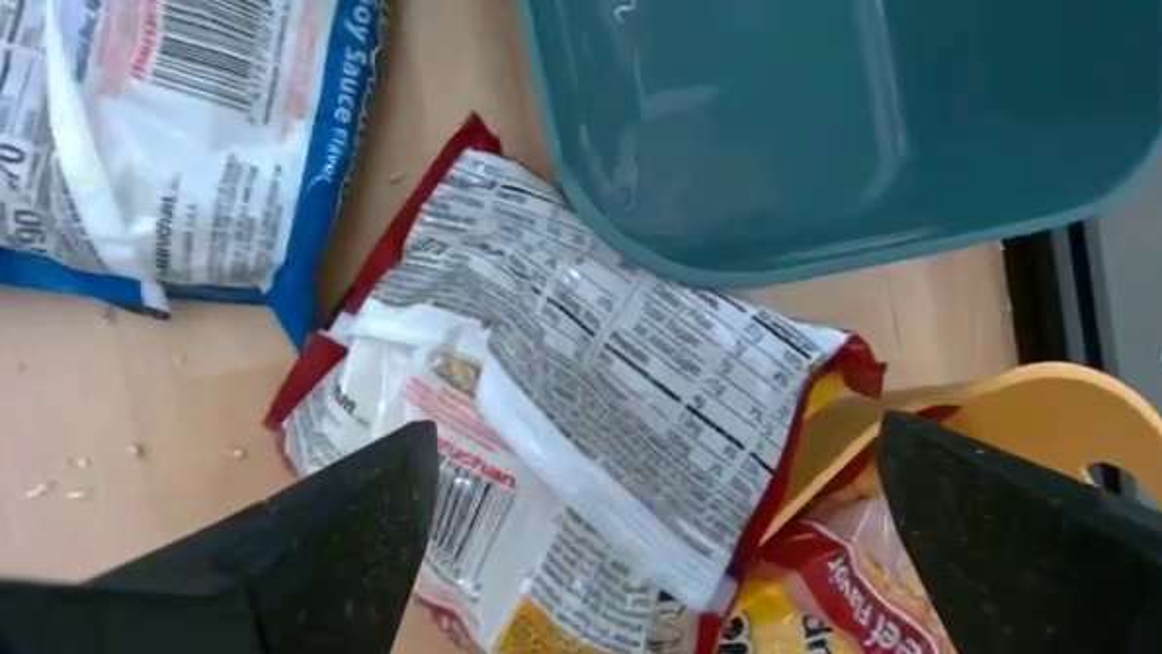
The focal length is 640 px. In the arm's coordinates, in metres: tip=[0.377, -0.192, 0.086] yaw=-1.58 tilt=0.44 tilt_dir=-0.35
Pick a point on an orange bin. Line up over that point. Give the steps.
Orange bin: pixel (1082, 422)
Where the gripper would land: (619, 445)
Error right in the image ~ 0.122 m
Error up in the image ~ 0.003 m
Image right, in the arm's axes = (cos(yaw), sin(yaw)) = (cos(-1.58), sin(-1.58)) = (-0.009, -1.000)
Image up, in the arm's axes = (-sin(yaw), cos(yaw)) = (1.000, -0.009)
Move = error right * image right + error up * image up = 0.122 * (-0.009, -1.000) + 0.003 * (1.000, -0.009) = (0.002, -0.122) m
Target = tip + move = (0.377, -0.192) + (0.002, -0.122) = (0.379, -0.314) m
Distance to move = sqrt(0.002**2 + (-0.122)**2) = 0.122 m
Lined up to begin with (within 0.02 m)? 0.122 >= 0.02, so no
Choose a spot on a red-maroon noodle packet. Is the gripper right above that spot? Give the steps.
Red-maroon noodle packet: pixel (616, 371)
Where the gripper would land: (619, 445)
Error right in the image ~ 0.000 m
Error up in the image ~ 0.016 m
Image right, in the arm's axes = (cos(yaw), sin(yaw)) = (cos(-1.58), sin(-1.58)) = (-0.009, -1.000)
Image up, in the arm's axes = (-sin(yaw), cos(yaw)) = (1.000, -0.009)
Move = error right * image right + error up * image up = 0.000 * (-0.009, -1.000) + 0.016 * (1.000, -0.009) = (0.016, 0.000) m
Target = tip + move = (0.377, -0.192) + (0.016, 0.000) = (0.393, -0.192) m
Distance to move = sqrt(0.016**2 + 0.000**2) = 0.016 m
Lined up (within 0.02 m)? 0.016 < 0.02, so yes
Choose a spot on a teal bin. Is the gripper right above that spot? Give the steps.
Teal bin: pixel (848, 118)
Where the gripper would land: (619, 445)
Error right in the image ~ 0.092 m
Error up in the image ~ 0.106 m
Image right, in the arm's axes = (cos(yaw), sin(yaw)) = (cos(-1.58), sin(-1.58)) = (-0.009, -1.000)
Image up, in the arm's axes = (-sin(yaw), cos(yaw)) = (1.000, -0.009)
Move = error right * image right + error up * image up = 0.092 * (-0.009, -1.000) + 0.106 * (1.000, -0.009) = (0.105, -0.093) m
Target = tip + move = (0.377, -0.192) + (0.105, -0.093) = (0.482, -0.285) m
Distance to move = sqrt(0.105**2 + (-0.093)**2) = 0.140 m
Lined up (within 0.02 m)? 0.140 >= 0.02, so no
